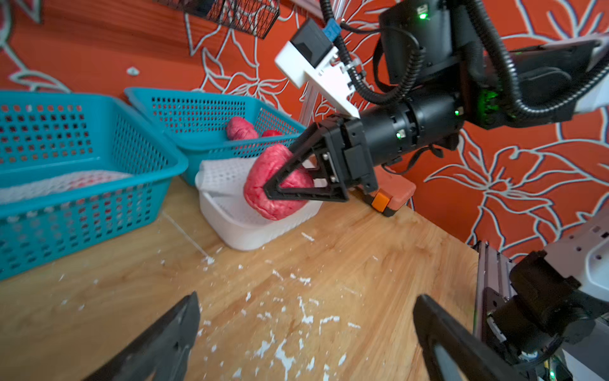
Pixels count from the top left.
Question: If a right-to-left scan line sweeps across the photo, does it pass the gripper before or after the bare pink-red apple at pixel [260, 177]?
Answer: before

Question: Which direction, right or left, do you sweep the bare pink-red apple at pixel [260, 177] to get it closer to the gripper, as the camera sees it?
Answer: right

